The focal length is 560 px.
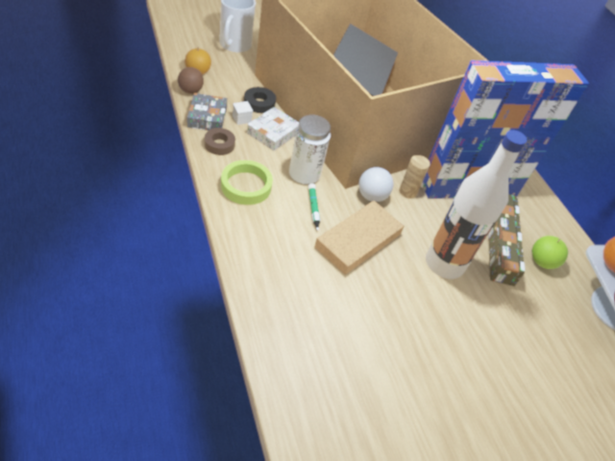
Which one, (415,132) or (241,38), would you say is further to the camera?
(241,38)

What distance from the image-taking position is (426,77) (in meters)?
1.238

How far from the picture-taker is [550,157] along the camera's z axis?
2533 millimetres

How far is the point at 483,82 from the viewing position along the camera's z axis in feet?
2.998

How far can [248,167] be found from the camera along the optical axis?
1.084 meters

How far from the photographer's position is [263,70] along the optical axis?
49.57 inches

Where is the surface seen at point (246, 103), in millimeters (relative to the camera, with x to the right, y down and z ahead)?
(-130, -272, 1184)

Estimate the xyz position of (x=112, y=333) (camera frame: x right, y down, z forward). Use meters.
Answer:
(-0.579, 0.307, 1.651)

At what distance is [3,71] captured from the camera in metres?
2.340

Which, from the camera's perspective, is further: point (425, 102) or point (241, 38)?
point (241, 38)

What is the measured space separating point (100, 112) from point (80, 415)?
1272 mm

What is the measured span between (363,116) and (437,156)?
191 millimetres

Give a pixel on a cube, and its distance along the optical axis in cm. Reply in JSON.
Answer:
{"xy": [242, 112], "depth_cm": 116.4}

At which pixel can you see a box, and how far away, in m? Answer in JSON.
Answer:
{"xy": [273, 129], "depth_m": 1.150}

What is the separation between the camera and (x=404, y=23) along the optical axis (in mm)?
1247

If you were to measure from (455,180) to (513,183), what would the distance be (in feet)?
0.442

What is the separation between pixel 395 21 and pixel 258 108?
1.238 ft

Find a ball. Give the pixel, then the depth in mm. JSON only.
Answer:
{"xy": [190, 80], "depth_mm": 1184}

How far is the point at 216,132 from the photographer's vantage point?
44.50 inches
